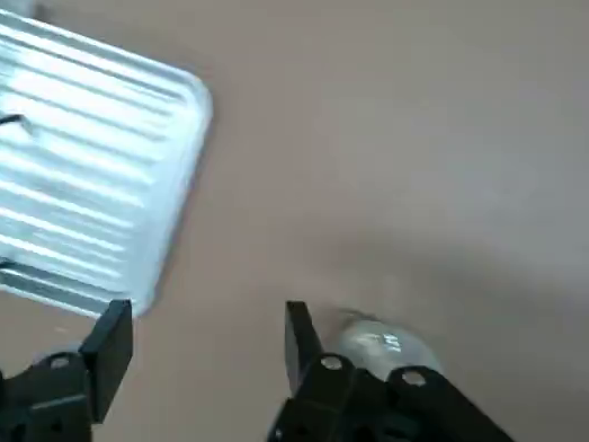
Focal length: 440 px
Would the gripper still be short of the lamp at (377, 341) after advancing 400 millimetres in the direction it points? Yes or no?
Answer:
No
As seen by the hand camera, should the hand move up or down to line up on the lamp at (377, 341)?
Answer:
Down
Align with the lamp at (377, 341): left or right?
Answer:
Right
